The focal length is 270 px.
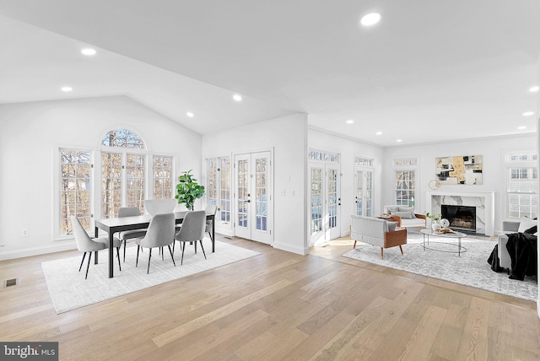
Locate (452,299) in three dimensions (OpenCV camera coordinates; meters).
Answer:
(2.10, 1.37, 3.08)

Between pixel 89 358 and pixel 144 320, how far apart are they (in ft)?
1.92

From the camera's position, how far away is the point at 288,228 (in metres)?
5.20

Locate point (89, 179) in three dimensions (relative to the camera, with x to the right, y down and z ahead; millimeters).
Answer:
(-3683, -26, 5488)

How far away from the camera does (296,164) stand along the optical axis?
503 centimetres

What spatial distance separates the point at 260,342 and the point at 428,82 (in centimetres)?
343

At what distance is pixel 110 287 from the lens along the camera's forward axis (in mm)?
3373

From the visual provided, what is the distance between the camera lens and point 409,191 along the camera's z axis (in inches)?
330

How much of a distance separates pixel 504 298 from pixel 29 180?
7.30 m

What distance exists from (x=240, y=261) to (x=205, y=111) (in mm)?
3280

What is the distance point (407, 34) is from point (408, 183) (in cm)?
708

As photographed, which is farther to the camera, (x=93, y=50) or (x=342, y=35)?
(x=93, y=50)

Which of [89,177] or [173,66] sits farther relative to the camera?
[89,177]

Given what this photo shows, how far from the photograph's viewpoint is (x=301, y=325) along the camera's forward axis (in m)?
2.51

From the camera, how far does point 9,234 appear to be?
457 cm

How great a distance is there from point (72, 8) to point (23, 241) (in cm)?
463

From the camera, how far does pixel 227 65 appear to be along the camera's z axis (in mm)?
2928

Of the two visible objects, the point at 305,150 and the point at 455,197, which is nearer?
the point at 305,150

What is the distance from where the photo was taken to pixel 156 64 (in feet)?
9.51

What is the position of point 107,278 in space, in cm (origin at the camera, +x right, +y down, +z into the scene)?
(-220, 133, 364)

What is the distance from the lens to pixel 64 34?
7.43 ft

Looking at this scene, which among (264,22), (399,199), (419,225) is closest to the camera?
(264,22)

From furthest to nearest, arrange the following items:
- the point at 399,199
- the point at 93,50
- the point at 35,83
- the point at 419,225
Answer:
1. the point at 399,199
2. the point at 419,225
3. the point at 35,83
4. the point at 93,50
